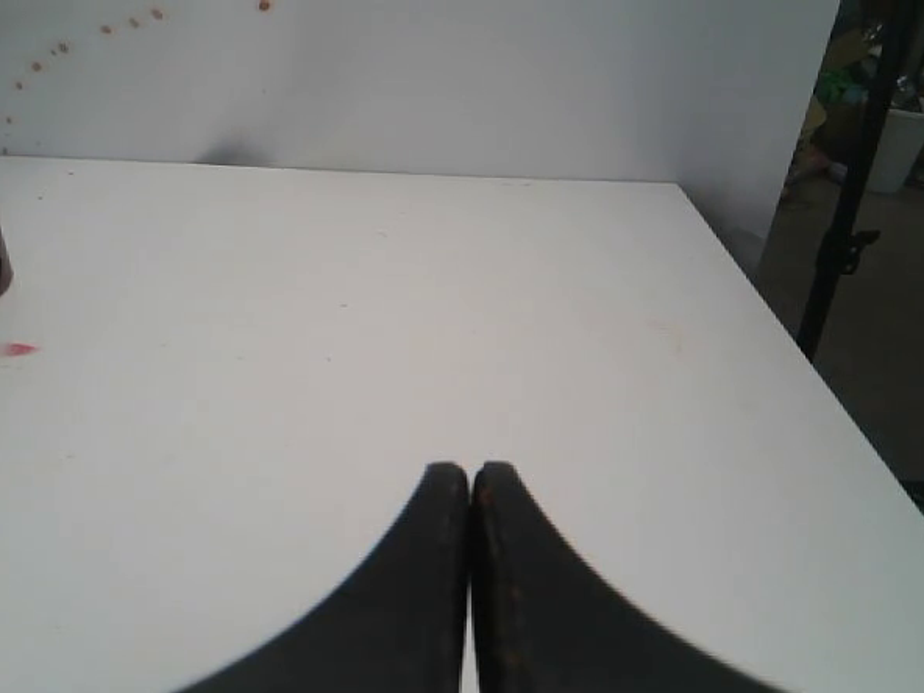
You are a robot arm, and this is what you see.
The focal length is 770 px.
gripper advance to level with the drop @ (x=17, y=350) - 12.2 in
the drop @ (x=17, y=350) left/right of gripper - left
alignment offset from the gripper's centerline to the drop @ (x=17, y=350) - left by 9.6 in; down by 3.3 in
